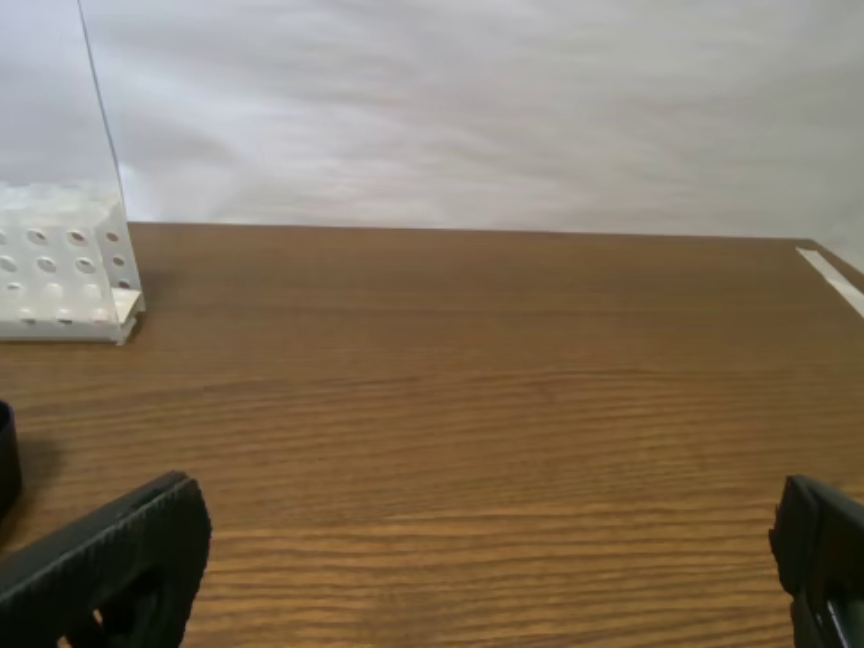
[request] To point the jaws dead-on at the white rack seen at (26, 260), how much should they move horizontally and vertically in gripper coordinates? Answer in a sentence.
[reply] It's 29.8 centimeters left and 6.3 centimeters down in the gripper's frame.
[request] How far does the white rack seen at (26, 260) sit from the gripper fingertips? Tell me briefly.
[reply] That's about 40.6 centimeters.
